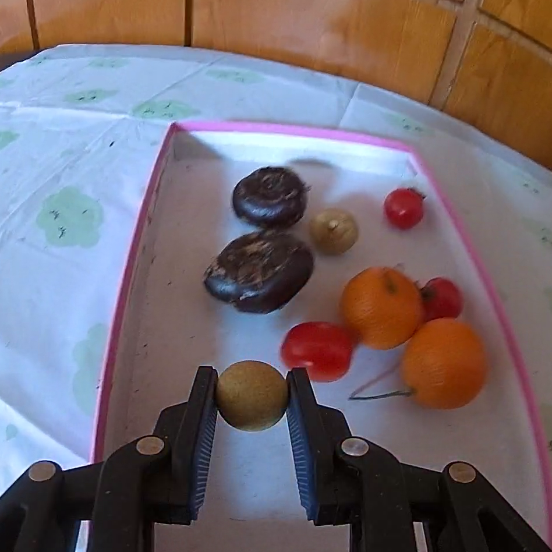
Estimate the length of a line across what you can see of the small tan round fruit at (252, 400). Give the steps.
Actual size ~ 2.2 cm
Edge pixels: (252, 361), (252, 431)
Size in pixels = 431 - 361 = 70 px
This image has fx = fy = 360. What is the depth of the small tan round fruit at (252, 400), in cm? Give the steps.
Depth = focal length * actual size / size in pixels = 360 * 2.2 / 70 = 11.3 cm
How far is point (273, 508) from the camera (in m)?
0.122
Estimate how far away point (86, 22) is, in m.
0.470
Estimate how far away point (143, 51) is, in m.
0.435
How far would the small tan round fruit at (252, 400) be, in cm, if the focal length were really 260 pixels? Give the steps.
Depth = focal length * actual size / size in pixels = 260 * 2.2 / 70 = 8.2 cm
